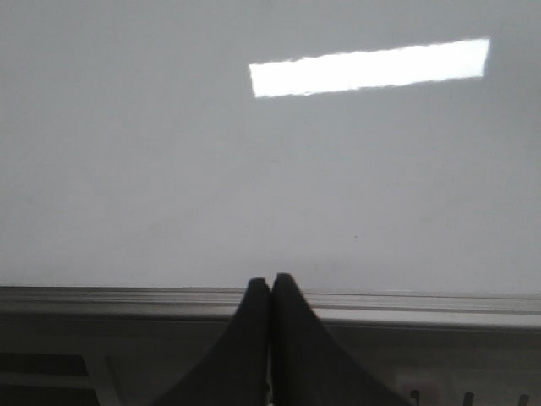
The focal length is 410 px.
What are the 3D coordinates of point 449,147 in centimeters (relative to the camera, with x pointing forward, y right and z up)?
(26.5, 11.1, 3.0)

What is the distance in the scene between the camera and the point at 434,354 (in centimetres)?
25.7

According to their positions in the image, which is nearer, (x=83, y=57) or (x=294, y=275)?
(x=294, y=275)

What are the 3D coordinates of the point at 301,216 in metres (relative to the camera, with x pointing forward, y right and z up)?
(0.272, 0.018, -0.015)

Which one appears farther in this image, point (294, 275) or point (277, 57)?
point (277, 57)

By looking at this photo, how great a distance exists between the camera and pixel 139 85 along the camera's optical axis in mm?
311

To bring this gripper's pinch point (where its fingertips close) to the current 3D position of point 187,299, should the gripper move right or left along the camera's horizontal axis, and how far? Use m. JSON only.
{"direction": "left", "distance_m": 0.057}

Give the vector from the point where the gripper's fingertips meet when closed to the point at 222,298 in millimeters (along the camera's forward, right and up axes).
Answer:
(150, -34, -35)

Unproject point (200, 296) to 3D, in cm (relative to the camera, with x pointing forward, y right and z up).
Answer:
(27.1, -4.8, -6.7)

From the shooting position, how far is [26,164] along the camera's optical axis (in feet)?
1.029

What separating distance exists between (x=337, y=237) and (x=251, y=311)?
17.9cm

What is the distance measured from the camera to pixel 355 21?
290 mm

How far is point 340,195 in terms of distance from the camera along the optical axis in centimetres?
27.0

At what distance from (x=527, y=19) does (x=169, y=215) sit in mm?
270

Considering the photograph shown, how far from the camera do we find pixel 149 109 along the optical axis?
12.03 inches

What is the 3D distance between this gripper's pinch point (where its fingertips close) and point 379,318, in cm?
15.2

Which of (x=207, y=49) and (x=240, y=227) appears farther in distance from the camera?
(x=207, y=49)

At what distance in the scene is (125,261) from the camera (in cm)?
28.6

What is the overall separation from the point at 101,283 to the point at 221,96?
0.155 metres

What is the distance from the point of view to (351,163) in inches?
10.75

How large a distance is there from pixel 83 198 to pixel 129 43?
122 millimetres

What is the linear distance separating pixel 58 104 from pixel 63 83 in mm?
17

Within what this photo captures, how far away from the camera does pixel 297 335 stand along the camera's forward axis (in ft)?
0.271

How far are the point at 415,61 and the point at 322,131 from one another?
0.252 ft

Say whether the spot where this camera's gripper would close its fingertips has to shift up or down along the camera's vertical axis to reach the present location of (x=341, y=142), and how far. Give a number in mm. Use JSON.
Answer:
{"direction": "up", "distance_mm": 66}

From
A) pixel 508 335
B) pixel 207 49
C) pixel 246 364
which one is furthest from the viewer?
pixel 207 49

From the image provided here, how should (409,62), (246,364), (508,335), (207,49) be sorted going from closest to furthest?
(246,364) < (508,335) < (409,62) < (207,49)
